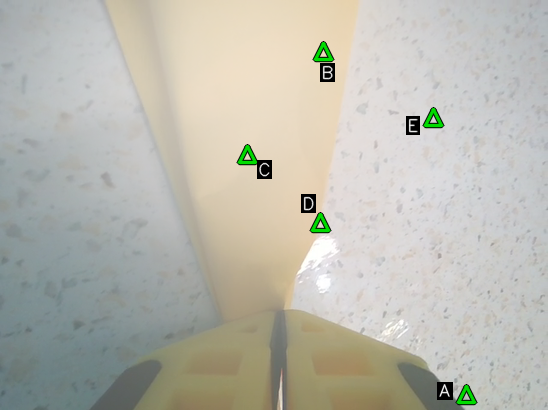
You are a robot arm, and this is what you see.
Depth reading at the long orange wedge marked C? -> 84 millimeters
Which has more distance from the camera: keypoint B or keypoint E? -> keypoint E
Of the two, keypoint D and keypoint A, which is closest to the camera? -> keypoint D
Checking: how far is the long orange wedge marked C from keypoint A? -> 136 millimeters
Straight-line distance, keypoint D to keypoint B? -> 48 millimeters
